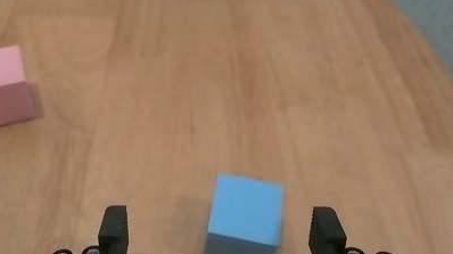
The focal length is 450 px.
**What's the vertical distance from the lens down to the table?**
19.9 cm

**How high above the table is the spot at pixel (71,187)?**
0.0 cm

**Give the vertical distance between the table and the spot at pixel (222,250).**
1.6 cm

